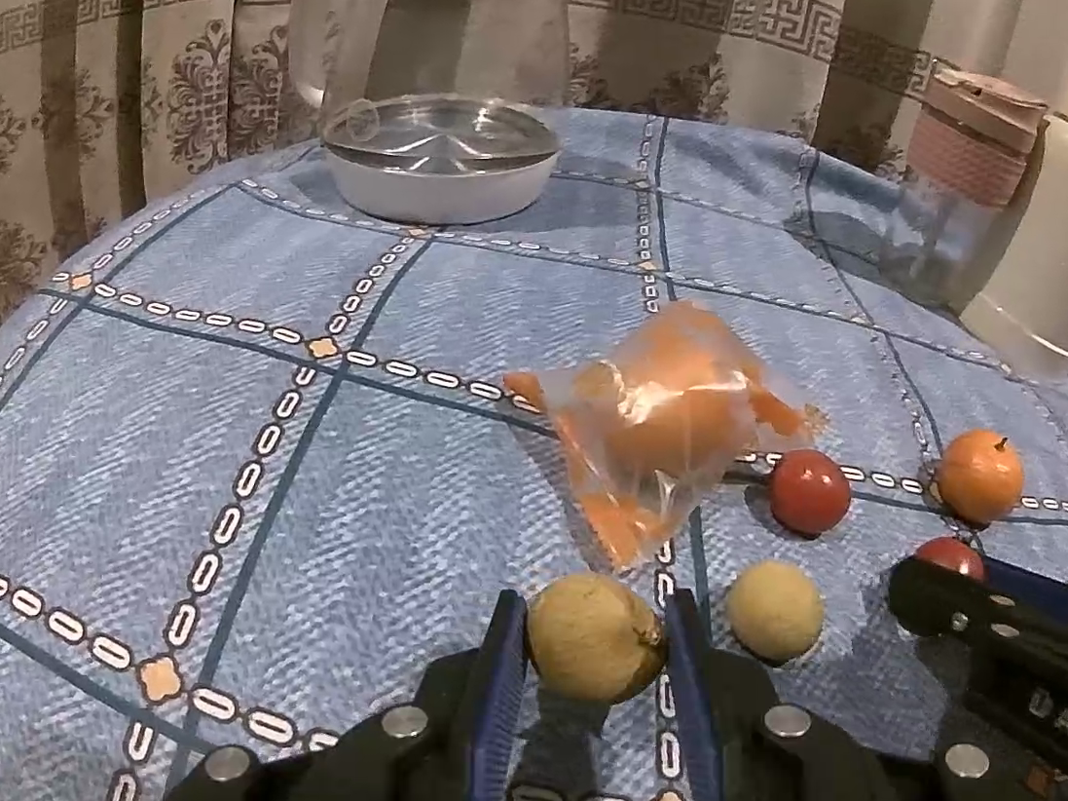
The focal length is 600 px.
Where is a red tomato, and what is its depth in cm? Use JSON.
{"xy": [809, 490], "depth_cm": 18.8}
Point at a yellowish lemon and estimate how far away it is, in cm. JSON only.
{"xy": [593, 638], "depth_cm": 11.0}
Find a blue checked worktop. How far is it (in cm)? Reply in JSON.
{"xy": [114, 435], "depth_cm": 14.9}
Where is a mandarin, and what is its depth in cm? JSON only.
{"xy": [978, 475], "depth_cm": 20.6}
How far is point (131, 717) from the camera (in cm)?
10.2
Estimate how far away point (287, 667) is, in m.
0.126
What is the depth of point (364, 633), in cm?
13.8
